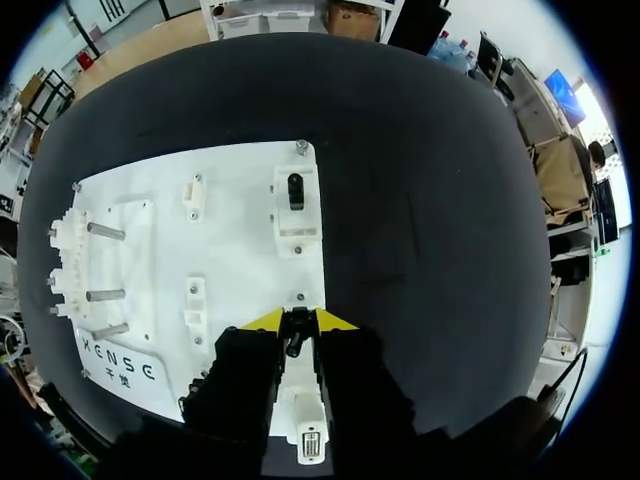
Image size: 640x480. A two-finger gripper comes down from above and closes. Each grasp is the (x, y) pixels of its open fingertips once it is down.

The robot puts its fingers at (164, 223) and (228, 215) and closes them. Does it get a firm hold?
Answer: No

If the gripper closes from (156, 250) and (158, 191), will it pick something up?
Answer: No

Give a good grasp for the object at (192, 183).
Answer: [[176, 198], [215, 198]]

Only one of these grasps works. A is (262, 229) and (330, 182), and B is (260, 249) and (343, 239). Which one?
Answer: A

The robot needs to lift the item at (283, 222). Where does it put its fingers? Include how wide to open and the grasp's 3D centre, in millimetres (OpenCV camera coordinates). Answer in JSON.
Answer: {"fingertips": [[266, 206], [323, 200]], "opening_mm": 35, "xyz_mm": [-8, -18, 128]}

